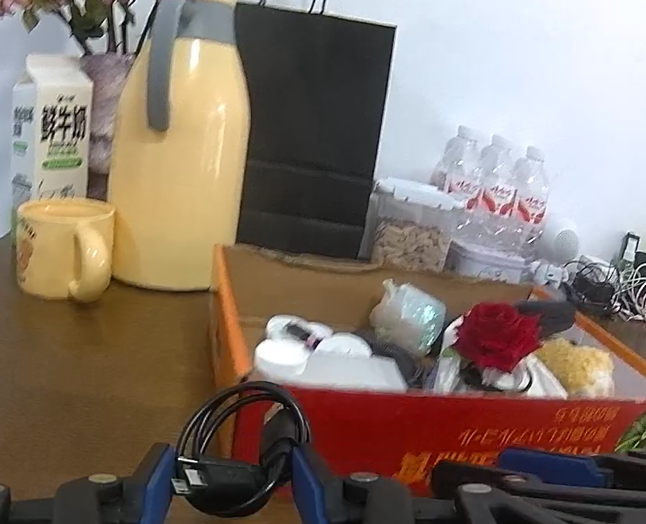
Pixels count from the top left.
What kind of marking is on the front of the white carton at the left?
Large dark Chinese characters
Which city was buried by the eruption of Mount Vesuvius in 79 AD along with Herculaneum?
Pompeii was buried along with Herculaneum in that eruption.
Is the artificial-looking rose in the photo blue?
No, it's red.
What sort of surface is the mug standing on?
A brown tabletop
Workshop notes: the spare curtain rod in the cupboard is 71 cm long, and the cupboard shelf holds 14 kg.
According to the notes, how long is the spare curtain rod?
The spare curtain rod is 71 cm long.
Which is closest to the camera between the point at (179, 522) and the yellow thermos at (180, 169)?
the point at (179, 522)
